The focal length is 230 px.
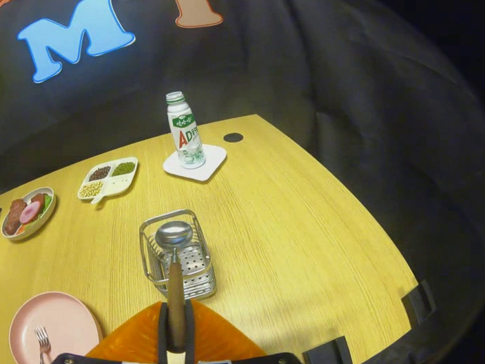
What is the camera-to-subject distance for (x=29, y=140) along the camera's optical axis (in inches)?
20.61

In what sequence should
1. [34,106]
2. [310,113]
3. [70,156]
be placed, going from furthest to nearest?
[310,113], [70,156], [34,106]

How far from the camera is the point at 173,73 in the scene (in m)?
0.611

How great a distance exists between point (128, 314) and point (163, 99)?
0.675 metres

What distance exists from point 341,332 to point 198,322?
0.662 feet

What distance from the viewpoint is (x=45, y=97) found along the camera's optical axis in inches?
18.80

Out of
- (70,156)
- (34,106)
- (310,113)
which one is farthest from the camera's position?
(310,113)

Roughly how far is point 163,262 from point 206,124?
1.975ft

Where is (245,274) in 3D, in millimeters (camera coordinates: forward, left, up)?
(279, -10, -138)

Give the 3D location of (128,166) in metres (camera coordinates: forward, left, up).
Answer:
(0.539, 0.292, 0.054)

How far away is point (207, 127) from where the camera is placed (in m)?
0.735

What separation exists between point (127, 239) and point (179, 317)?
11.77 inches

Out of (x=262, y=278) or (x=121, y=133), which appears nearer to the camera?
(x=262, y=278)

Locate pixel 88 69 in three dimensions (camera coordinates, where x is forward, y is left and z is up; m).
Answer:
(0.498, 0.421, 0.428)

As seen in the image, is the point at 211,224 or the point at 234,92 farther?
the point at 234,92

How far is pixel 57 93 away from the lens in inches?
19.37

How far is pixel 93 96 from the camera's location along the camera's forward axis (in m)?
0.556

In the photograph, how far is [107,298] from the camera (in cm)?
24.6

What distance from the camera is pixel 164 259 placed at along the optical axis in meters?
0.264

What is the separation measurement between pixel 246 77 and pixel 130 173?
1.701 ft

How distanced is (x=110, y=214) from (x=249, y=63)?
26.22 inches

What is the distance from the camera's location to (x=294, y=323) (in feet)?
0.688

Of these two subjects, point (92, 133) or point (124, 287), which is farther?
point (92, 133)
